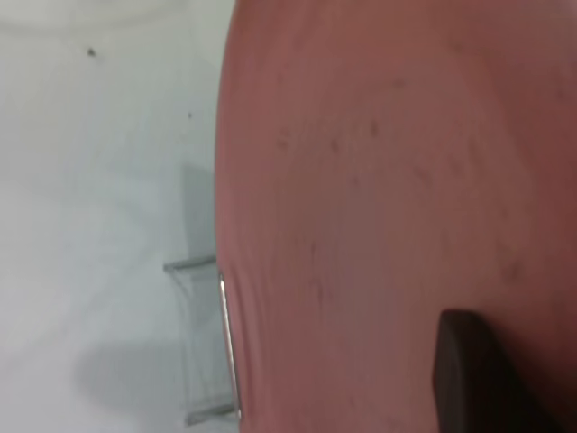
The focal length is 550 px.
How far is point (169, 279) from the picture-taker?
32.5cm

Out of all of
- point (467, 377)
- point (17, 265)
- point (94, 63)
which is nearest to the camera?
point (467, 377)

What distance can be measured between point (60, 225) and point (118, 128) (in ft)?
0.221

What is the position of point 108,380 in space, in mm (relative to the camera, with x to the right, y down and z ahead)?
(-96, 87, 302)

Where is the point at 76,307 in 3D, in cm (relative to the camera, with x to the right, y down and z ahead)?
(-11.4, 4.7, 30.4)

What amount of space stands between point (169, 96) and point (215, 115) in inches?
1.20

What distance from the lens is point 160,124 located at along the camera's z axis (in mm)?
343

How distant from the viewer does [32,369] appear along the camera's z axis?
290 mm

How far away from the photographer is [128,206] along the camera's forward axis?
1.067 ft

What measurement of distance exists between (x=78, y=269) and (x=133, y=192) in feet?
0.178

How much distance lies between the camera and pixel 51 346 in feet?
0.970

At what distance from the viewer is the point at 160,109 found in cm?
34.5

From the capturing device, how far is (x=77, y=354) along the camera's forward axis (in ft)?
0.982

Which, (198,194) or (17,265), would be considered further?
(198,194)

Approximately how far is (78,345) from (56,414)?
36mm

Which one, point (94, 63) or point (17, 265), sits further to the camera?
point (94, 63)

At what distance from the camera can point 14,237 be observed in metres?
0.300

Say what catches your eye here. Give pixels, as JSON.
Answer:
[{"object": "pink plate", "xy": [397, 180]}, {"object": "rack wire", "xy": [225, 335]}]
